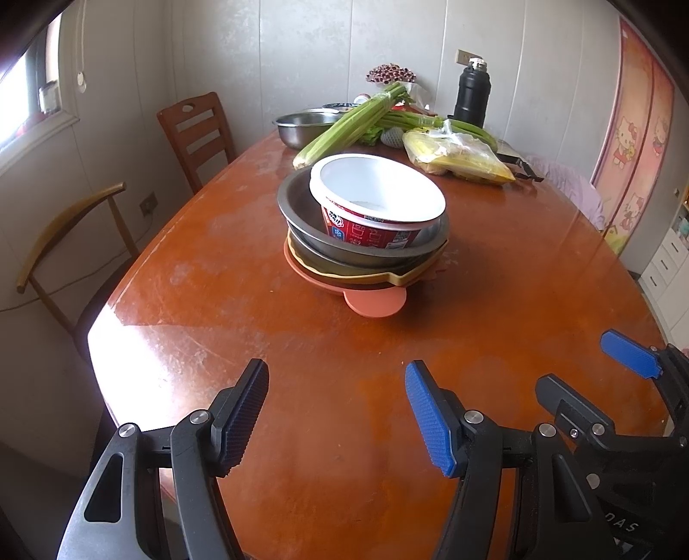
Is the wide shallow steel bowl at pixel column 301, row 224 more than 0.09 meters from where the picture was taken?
Yep.
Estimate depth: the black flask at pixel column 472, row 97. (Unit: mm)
553 millimeters.
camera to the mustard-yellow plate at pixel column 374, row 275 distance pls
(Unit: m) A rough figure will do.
0.19 meters.
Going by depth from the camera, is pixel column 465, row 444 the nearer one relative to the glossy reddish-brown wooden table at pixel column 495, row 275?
Yep.
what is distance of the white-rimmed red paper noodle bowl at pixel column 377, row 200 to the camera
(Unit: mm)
249 millimeters.
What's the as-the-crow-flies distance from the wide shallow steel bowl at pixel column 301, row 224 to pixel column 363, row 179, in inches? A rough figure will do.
4 inches.
